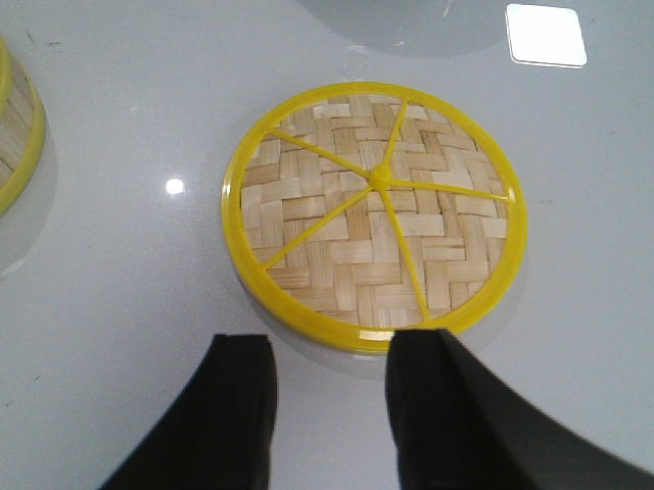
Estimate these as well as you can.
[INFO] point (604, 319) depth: 14.2 inches
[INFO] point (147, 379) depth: 12.7 inches
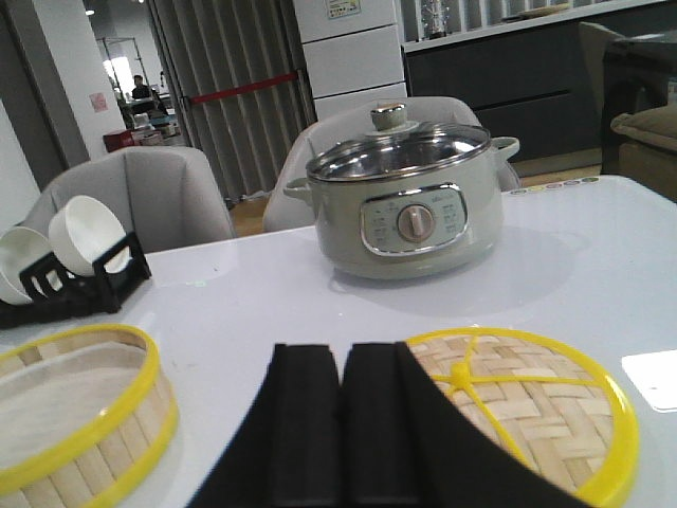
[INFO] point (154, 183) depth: 42.8 inches
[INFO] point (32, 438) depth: 18.0 inches
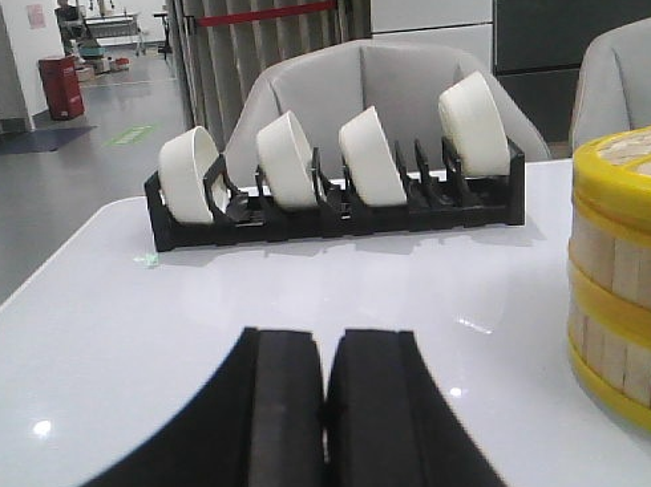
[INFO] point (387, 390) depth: 3.8 inches
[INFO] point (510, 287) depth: 22.4 inches
